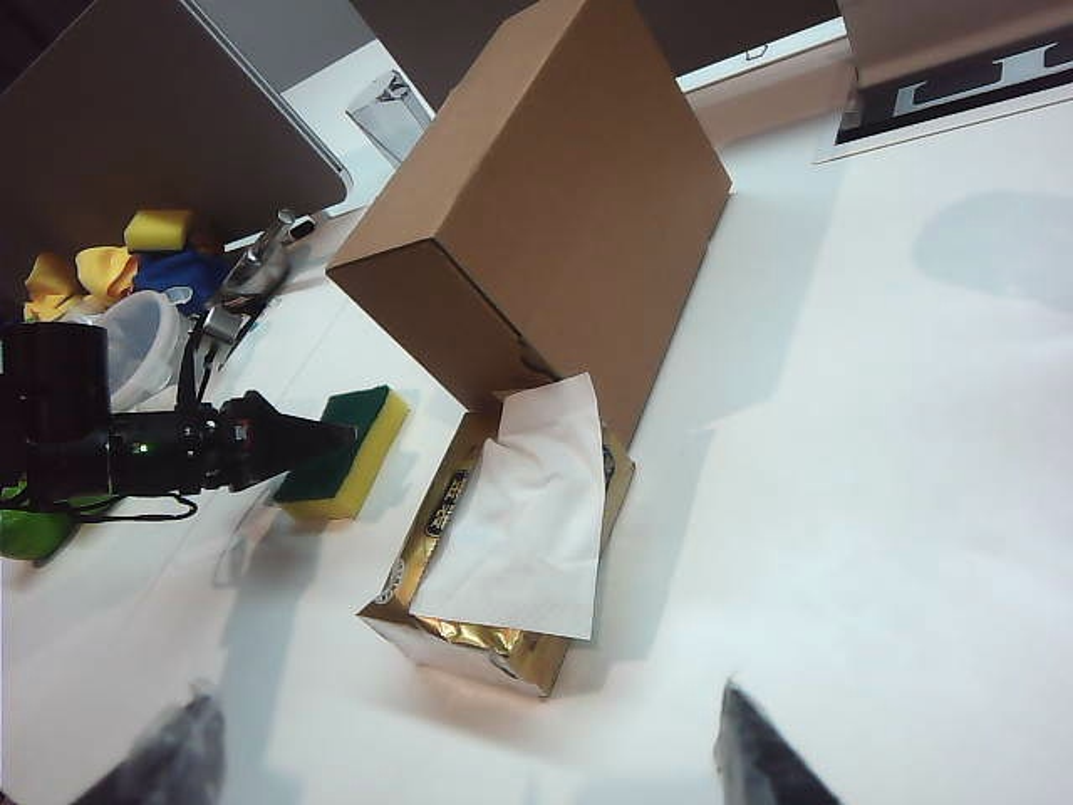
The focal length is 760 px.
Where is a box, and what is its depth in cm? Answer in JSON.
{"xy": [537, 202], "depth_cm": 38.5}
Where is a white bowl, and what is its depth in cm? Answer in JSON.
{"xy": [126, 327], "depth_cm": 92.5}
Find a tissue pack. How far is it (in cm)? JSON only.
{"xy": [505, 555], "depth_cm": 35.8}
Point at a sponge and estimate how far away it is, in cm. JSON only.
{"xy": [354, 450], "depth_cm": 56.1}
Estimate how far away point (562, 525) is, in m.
0.36
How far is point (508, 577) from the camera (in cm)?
35.1
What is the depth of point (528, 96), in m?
0.39
